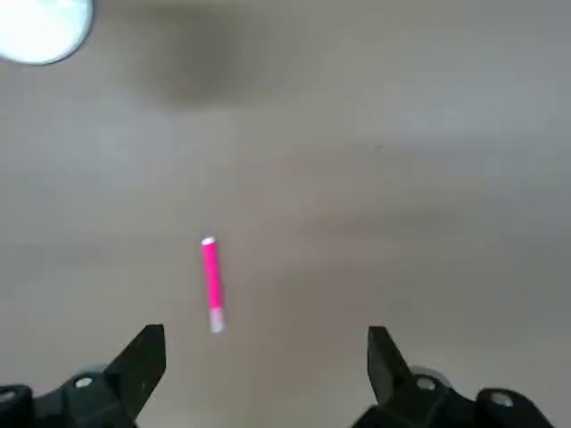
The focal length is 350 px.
Q1. The pink marker near (211, 283), left of the hand or right of it? Answer in a sentence.
A1. I'd say left.

Q2. Checking: how far is the pink marker near (211, 283) from my camera right now? Answer in a sentence.
A2. It's 18 in away.

